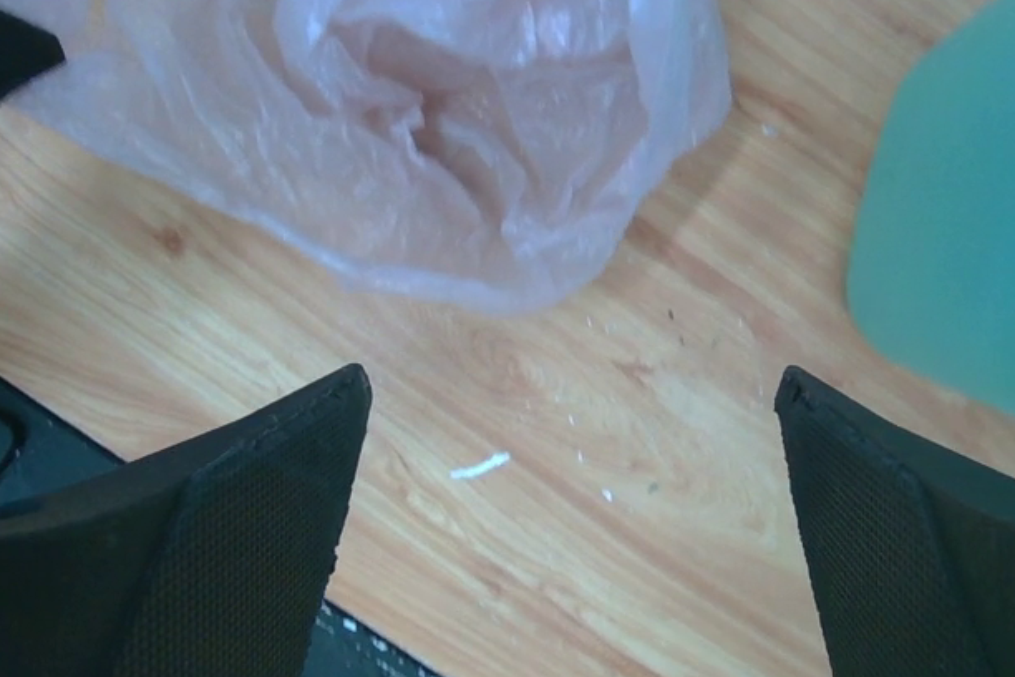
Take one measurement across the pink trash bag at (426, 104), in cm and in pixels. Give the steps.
Real span ≈ 31.4 cm
Endpoints: (19, 104), (728, 104)
Span in the image = 728 - 19 = 709 px
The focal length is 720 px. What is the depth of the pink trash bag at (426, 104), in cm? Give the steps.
Distance from the camera = focal length * real span / span in the image = 720 * 31.4 / 709 = 31.9 cm
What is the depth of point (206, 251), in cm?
38.6
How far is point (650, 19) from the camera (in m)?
0.280
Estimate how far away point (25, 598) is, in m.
0.061
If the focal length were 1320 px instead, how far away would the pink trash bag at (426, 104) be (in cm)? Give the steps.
Distance from the camera = focal length * real span / span in the image = 1320 * 31.4 / 709 = 58.5 cm
